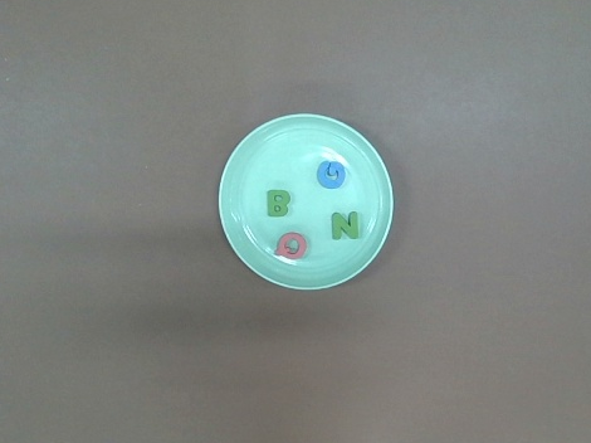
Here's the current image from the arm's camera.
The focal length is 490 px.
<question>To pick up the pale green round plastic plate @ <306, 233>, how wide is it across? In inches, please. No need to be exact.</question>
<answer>8 in</answer>
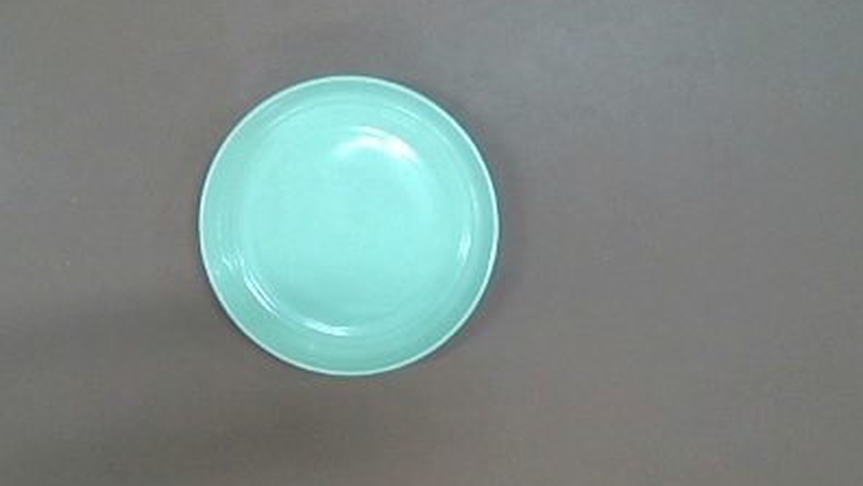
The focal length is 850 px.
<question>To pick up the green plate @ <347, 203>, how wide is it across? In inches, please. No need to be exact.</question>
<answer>8 in</answer>
